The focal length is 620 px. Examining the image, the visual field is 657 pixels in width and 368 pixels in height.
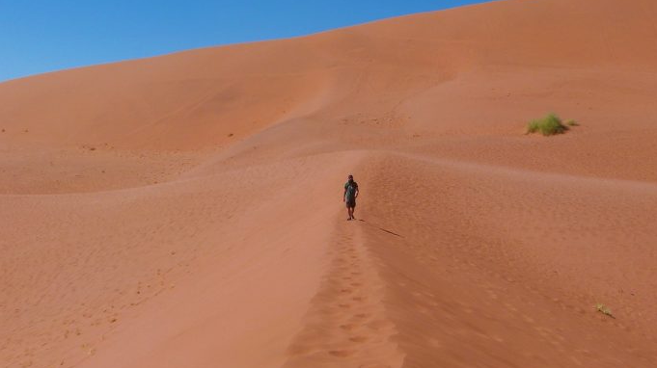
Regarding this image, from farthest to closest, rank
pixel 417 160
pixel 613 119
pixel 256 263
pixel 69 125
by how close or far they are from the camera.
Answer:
1. pixel 69 125
2. pixel 613 119
3. pixel 417 160
4. pixel 256 263

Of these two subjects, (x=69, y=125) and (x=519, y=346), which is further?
(x=69, y=125)

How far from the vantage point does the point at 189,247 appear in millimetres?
15562

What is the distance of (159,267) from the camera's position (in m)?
14.4

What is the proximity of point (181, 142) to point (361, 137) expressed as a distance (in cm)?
1568

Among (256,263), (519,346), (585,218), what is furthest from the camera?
(585,218)

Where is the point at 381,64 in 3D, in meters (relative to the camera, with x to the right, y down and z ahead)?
(4.09, -9.22, 47.43)

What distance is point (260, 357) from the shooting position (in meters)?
4.82

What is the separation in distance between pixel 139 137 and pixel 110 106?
24.1 feet

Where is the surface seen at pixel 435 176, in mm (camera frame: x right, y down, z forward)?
(3109, -211, 17835)

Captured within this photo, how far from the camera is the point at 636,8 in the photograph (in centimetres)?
5257

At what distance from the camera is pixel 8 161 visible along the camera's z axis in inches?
1338

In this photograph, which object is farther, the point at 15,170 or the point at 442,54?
the point at 442,54

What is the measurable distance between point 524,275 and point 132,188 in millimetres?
18387

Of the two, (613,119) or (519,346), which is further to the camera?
(613,119)

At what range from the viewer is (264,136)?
3264cm

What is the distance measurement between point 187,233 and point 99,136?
95.9 feet

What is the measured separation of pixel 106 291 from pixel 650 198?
1380 centimetres

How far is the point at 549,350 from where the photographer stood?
662 centimetres

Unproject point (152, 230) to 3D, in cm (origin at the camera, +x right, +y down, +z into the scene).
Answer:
(-491, 131, 1782)

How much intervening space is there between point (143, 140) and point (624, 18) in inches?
1558

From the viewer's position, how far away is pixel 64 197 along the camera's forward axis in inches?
945

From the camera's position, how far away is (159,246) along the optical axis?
16312 mm
